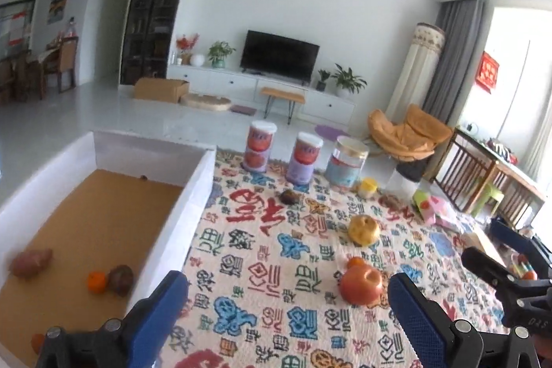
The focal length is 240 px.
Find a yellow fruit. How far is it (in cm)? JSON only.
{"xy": [363, 229], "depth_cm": 45.6}
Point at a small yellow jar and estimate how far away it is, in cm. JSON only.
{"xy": [368, 186], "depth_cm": 62.3}
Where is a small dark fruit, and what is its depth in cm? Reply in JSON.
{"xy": [289, 197], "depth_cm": 52.2}
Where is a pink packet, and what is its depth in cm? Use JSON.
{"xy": [427, 205], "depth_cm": 61.9}
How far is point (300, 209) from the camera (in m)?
0.527
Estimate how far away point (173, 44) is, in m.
2.278
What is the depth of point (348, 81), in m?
2.564
